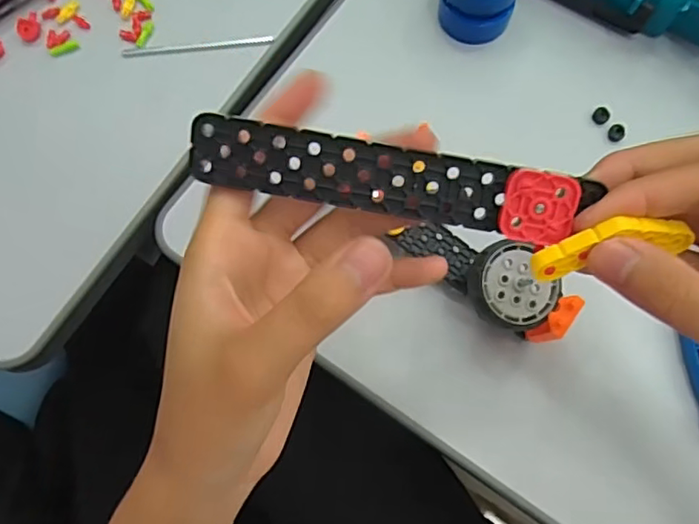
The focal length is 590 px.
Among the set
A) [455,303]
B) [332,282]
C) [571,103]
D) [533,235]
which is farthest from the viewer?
[571,103]

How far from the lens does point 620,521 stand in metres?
0.316

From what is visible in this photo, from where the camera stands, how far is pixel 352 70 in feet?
1.311

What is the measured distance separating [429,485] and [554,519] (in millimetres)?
164

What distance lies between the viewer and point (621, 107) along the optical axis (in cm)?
38.1

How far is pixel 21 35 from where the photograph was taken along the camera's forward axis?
40.7 centimetres

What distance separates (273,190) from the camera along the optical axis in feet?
0.727

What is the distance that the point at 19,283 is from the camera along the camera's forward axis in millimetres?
420

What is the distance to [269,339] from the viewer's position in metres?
0.183

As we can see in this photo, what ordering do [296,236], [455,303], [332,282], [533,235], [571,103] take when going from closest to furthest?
[332,282]
[533,235]
[296,236]
[455,303]
[571,103]

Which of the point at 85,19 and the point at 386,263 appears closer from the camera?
the point at 386,263

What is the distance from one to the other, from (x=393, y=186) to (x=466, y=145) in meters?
0.192

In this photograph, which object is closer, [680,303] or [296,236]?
[680,303]

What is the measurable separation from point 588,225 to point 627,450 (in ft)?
0.626

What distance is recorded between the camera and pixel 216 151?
21.8cm

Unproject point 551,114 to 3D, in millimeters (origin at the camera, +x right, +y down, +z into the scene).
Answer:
(134, -97, 388)

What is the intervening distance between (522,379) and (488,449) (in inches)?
1.80

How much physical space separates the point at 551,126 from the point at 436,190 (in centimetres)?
20.7

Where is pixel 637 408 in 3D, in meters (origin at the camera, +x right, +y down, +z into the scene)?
(0.168, 0.085, 0.334)

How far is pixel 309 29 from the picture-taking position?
408 millimetres

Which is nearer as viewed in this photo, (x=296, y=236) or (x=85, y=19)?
(x=296, y=236)

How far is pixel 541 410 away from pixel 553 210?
0.559 ft

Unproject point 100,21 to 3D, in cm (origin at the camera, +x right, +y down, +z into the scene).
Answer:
(-16.8, -16.2, 41.2)
